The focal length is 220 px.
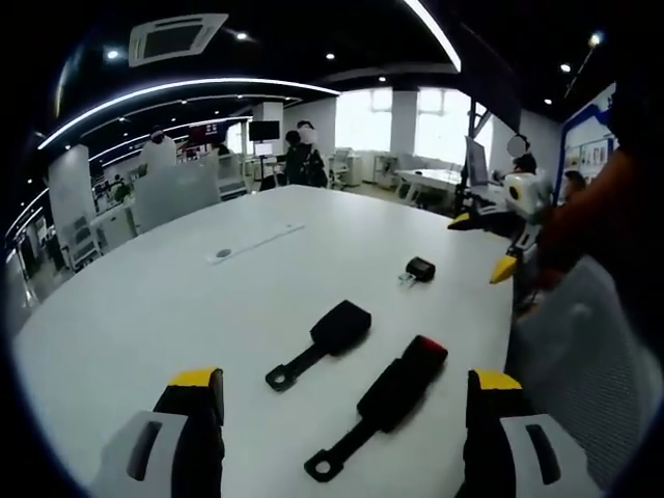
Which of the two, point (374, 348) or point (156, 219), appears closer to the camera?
point (374, 348)

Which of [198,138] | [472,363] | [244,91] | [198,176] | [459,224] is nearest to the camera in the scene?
[472,363]

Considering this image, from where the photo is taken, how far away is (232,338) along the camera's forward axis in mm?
278

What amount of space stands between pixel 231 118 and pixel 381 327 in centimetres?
724.8

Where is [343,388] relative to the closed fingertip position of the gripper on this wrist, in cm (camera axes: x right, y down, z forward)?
(-0.2, 8.2, 11.0)

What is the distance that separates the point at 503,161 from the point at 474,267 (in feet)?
12.641

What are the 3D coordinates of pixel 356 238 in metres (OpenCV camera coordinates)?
(0.035, -0.073, 0.572)

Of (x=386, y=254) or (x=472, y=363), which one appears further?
(x=386, y=254)

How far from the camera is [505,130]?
2.503 meters

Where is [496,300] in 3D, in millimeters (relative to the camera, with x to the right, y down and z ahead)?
(303, 68, 355)

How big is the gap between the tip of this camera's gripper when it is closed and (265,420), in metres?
0.153

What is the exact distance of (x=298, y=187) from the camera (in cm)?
118.1

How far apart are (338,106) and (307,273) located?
5.615 meters

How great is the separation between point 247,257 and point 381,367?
38.1 centimetres

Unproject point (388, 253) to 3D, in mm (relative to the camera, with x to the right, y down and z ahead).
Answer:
(106, -29, 504)

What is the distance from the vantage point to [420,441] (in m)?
0.163

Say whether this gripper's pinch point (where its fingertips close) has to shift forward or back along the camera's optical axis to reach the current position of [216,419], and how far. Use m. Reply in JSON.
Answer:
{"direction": "back", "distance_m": 0.056}

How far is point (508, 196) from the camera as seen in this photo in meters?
0.267

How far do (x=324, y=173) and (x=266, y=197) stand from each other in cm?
204.0

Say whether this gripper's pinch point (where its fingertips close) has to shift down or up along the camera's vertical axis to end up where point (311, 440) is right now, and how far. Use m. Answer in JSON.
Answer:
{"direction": "down", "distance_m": 0.117}

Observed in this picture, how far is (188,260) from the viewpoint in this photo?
18.13 inches

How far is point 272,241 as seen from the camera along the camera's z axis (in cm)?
55.3

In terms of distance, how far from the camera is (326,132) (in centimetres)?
486.0

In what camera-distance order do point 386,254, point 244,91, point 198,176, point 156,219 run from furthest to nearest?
point 244,91 > point 198,176 > point 156,219 > point 386,254

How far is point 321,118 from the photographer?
477.6 centimetres

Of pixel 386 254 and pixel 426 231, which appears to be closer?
pixel 386 254

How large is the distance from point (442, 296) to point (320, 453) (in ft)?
1.061
